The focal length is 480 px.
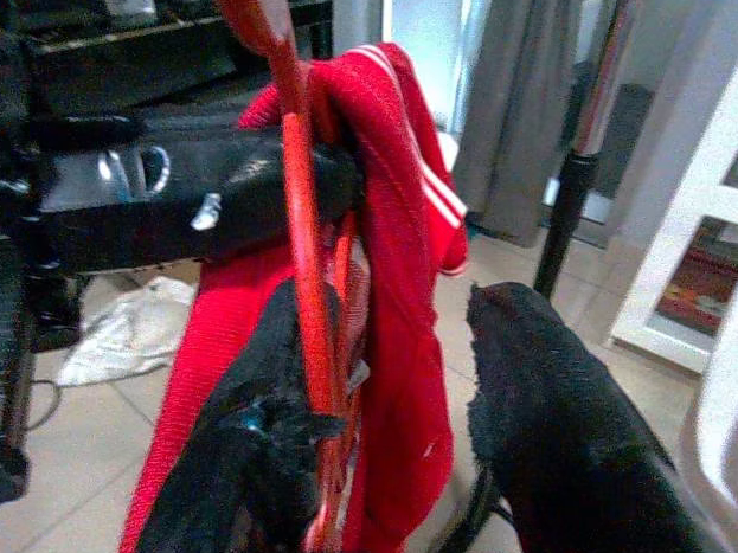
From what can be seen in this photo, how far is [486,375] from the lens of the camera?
8.7 centimetres

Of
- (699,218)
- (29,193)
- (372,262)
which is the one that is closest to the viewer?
(29,193)

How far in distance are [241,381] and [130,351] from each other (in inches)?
46.60

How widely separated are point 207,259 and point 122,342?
46.07 inches

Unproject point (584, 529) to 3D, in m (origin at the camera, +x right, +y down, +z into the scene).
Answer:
(0.027, 0.032, 0.059)

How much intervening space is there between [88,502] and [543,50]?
1.374m

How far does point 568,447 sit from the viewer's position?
6.3 cm

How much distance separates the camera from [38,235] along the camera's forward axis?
0.298 ft

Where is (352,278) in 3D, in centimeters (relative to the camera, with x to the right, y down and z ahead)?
(-0.4, 0.1, 12.3)

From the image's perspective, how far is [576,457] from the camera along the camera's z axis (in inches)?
2.42

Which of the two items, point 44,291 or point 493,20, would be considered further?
point 493,20

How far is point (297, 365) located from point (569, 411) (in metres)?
0.038

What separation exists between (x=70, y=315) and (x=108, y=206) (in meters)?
0.036

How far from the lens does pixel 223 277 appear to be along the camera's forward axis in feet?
0.352

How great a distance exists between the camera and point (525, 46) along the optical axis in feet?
3.764

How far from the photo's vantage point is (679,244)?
937mm

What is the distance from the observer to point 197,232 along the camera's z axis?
0.097 meters

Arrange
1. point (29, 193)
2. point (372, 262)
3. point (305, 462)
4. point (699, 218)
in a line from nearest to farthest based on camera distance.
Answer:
point (305, 462)
point (29, 193)
point (372, 262)
point (699, 218)

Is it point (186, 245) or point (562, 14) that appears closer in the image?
point (186, 245)

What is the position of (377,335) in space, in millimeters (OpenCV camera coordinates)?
(2, 18, 141)

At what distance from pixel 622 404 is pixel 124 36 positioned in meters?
1.192

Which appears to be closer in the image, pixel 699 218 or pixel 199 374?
pixel 199 374

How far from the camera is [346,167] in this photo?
0.110 meters
